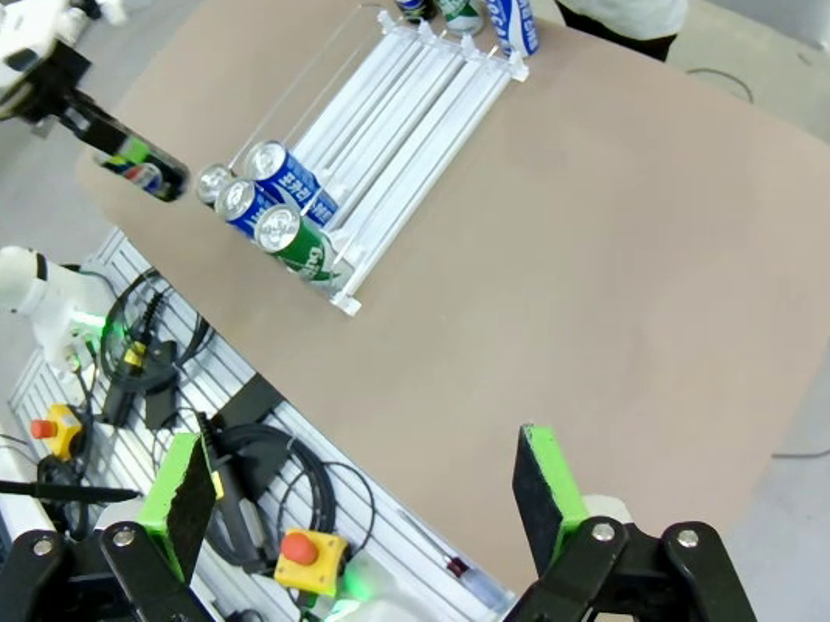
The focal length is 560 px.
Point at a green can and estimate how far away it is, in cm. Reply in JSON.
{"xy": [286, 234], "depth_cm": 54.6}
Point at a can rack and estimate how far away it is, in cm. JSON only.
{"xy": [385, 124], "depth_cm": 72.4}
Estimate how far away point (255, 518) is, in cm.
72.0
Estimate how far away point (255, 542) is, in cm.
69.8
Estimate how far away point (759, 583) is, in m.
0.99
